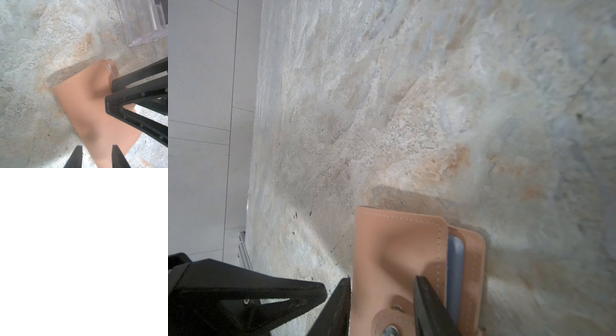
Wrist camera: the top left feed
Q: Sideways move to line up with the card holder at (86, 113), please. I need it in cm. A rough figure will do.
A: 1 cm left
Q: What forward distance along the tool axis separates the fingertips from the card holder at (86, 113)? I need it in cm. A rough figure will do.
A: roughly 4 cm
